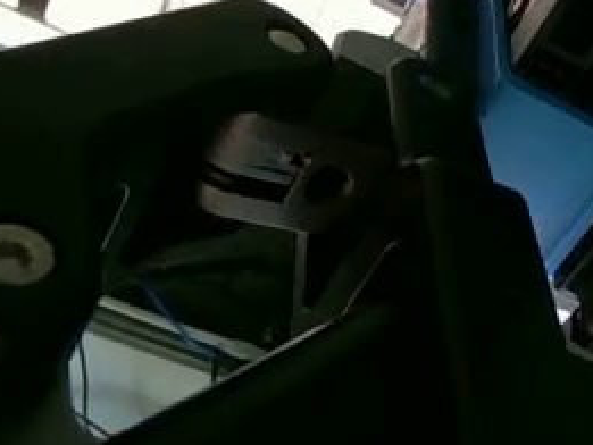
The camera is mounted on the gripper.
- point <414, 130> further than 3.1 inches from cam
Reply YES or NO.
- YES.
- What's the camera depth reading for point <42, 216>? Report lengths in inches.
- 3.0 inches.
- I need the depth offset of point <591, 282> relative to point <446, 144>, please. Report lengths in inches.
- 1.0 inches.
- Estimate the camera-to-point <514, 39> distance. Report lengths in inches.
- 4.6 inches.
